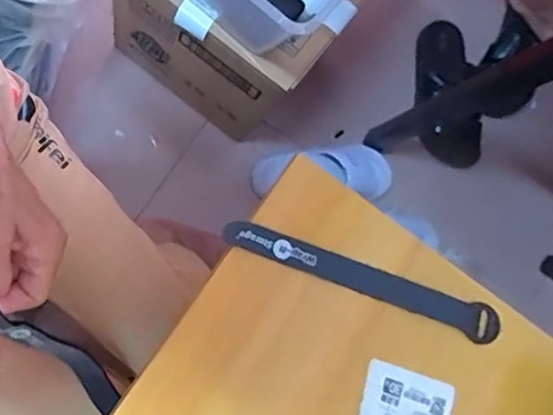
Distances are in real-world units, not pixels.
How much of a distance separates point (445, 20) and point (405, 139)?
0.235 m

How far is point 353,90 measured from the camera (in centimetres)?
99.8

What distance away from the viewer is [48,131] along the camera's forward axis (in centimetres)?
44.6

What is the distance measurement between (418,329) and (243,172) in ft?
1.834

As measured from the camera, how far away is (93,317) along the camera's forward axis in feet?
1.400

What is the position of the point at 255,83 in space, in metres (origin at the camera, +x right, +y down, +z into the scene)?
(-0.030, -0.159, 0.671)

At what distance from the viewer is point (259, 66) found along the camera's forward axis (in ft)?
2.086

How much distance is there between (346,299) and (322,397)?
6.7cm

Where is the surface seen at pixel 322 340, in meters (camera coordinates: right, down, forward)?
(0.025, 0.087, 0.396)

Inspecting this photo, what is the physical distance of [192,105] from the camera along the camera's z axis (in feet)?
2.890

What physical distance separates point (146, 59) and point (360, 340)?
618 mm

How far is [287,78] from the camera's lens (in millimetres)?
646

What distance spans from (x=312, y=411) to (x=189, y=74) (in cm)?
53.1

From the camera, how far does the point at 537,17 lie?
1073 mm

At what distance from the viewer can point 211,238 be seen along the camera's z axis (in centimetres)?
86.3

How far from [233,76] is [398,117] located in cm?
36.2

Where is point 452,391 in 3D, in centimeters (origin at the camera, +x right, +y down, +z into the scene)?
(10.9, 11.9, 41.8)

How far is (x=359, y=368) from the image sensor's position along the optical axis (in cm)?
40.0
